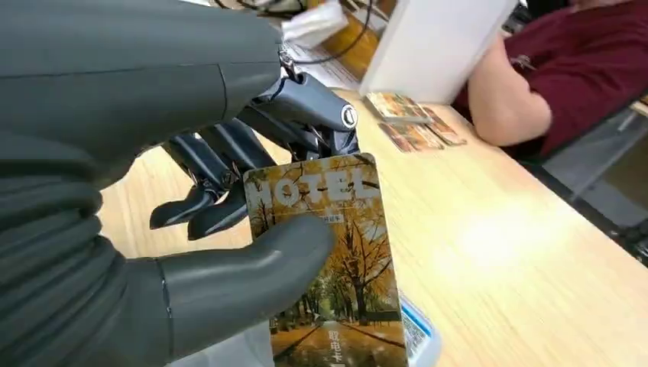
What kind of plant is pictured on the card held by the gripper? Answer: Tree
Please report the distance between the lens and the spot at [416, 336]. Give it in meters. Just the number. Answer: 0.166
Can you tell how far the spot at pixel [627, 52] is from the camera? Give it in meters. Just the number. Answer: 0.439
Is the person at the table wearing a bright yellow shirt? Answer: No
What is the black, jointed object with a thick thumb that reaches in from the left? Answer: It is a robotic hand.
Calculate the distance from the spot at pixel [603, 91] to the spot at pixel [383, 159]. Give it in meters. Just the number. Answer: 0.360
